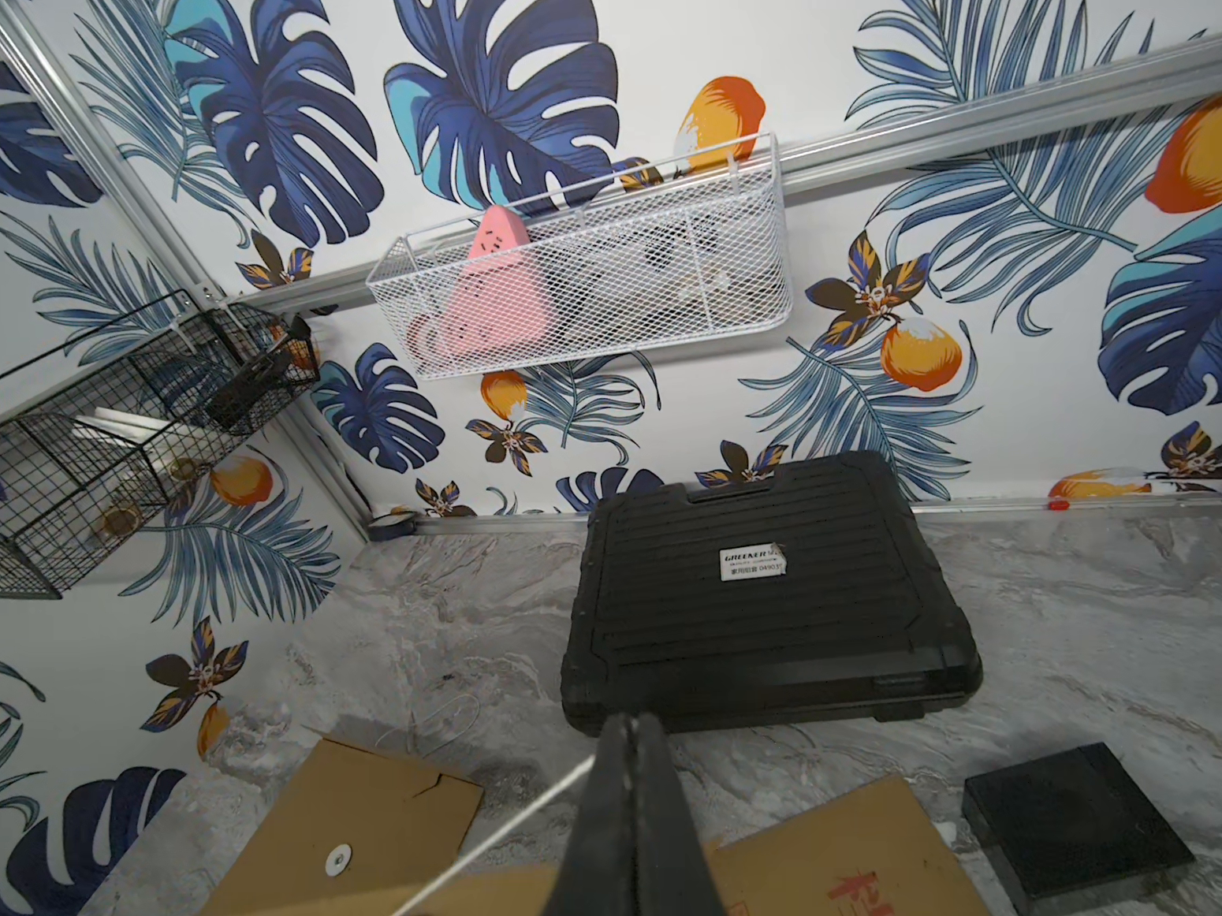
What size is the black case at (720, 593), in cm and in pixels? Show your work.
Actual size ≈ 36.5 cm
Opposite edges: (575, 601), (944, 582)
Size in pixels = sqrt((944 - 575)^2 + (601 - 582)^2) = 369 px
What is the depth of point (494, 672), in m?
0.634
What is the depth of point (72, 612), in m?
0.598
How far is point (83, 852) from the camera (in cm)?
59.3
